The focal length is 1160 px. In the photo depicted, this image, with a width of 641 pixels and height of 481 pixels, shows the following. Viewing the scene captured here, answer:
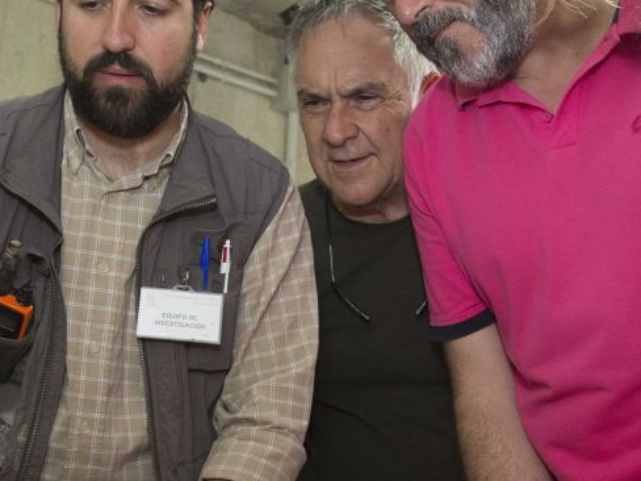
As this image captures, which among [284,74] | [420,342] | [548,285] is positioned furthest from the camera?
[284,74]

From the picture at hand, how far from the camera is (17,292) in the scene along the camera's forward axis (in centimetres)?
172

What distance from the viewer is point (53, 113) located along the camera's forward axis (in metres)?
1.95

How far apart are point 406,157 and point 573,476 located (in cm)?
56

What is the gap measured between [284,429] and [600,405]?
53 centimetres

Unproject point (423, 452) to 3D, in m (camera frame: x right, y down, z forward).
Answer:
(0.19, 0.38, 2.10)

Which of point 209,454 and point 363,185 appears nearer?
point 209,454

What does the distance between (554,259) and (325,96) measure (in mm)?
910

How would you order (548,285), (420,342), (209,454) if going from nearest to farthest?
(548,285)
(209,454)
(420,342)

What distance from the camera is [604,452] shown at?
149 cm

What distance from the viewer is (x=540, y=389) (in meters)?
1.55

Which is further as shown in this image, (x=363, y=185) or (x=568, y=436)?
(x=363, y=185)

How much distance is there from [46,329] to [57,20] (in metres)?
0.59

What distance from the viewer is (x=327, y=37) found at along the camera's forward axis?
232cm

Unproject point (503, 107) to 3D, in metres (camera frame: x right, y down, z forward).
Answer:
(0.26, -0.19, 1.68)

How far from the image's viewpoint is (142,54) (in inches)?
76.5

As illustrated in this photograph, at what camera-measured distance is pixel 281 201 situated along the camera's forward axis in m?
2.00

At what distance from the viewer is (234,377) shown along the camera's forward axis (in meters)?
1.87

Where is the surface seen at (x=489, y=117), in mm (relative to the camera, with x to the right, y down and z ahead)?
(243, -177, 1686)

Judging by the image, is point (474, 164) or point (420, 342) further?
point (420, 342)

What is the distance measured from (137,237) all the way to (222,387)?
28 cm

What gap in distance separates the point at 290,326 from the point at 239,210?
21 centimetres

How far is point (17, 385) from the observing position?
1721 mm
